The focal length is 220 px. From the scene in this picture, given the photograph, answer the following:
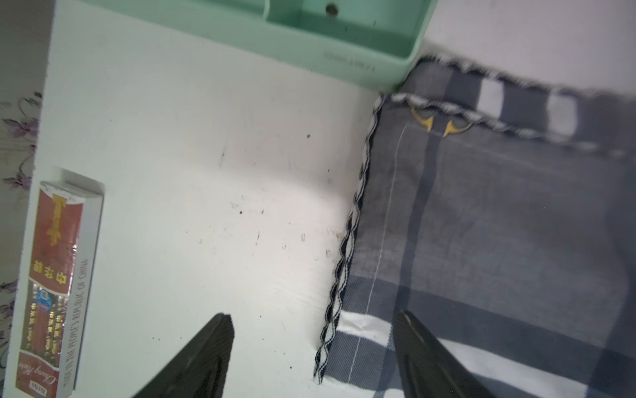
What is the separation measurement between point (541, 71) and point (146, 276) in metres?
0.330

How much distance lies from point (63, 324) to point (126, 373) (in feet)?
0.228

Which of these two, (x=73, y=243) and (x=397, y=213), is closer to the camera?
(x=397, y=213)

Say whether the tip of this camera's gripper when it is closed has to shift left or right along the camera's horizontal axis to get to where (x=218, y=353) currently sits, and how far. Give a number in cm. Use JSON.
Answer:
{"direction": "left", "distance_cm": 3.6}

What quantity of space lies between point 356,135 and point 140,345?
0.262m

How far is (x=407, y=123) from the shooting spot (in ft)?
0.491

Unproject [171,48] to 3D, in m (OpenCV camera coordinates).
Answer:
(-0.118, -0.113, 0.182)

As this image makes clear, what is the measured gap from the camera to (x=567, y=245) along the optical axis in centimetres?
13.9

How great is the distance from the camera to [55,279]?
0.195 meters

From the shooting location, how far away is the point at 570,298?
14.1cm

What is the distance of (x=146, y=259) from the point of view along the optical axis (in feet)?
0.653

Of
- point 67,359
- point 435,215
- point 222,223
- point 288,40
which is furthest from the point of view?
point 67,359

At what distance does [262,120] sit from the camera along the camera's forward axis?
0.562 ft

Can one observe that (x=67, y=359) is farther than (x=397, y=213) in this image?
Yes

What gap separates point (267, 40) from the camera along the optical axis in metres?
0.138

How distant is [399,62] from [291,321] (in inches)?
7.12

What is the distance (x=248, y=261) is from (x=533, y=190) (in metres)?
0.204

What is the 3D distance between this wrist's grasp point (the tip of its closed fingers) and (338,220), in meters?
0.082

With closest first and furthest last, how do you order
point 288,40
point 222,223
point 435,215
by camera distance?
point 288,40
point 435,215
point 222,223

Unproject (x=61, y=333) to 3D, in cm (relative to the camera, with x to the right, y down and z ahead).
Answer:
(-22.9, 11.6, 20.0)

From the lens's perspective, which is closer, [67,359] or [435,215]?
[435,215]

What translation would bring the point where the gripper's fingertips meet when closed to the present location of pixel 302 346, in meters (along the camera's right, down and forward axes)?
(-0.010, 0.062, 0.083)

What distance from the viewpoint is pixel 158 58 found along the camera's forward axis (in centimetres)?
18.4

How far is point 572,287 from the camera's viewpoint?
140mm

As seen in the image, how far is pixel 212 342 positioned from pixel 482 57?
20.5cm

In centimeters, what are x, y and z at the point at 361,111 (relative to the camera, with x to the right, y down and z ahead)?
(3.3, -5.6, 15.8)

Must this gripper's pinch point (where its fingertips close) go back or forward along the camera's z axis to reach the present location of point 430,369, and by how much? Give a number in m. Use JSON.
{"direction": "back", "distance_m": 0.026}
